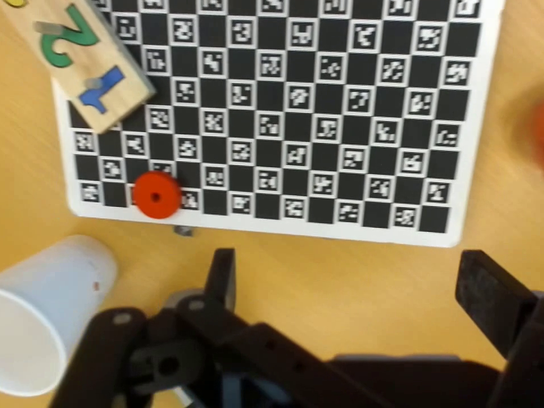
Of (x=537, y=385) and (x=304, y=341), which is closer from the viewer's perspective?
(x=537, y=385)

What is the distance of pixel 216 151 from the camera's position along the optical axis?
30.2 centimetres

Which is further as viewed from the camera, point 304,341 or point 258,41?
point 304,341

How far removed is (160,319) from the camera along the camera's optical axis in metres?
0.12

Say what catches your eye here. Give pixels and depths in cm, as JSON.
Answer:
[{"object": "wooden block", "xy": [75, 85], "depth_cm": 28.6}, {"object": "patterned board", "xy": [302, 224], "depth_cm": 31.1}]

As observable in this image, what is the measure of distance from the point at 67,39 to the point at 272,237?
204 millimetres

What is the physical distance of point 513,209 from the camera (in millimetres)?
309

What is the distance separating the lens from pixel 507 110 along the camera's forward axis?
284 mm

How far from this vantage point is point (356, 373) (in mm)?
89

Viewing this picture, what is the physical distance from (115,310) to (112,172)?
0.23m

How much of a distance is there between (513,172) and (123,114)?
0.912ft

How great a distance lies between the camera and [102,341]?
9.7 centimetres

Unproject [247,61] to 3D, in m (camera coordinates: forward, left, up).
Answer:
(0.280, 0.017, 0.096)

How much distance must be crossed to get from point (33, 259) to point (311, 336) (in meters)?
0.24

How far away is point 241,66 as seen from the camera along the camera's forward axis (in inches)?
11.07

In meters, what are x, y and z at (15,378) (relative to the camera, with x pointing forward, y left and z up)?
(0.299, 0.186, -0.126)

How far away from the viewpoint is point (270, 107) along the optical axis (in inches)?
11.32

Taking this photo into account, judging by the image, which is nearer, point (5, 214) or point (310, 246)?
point (310, 246)
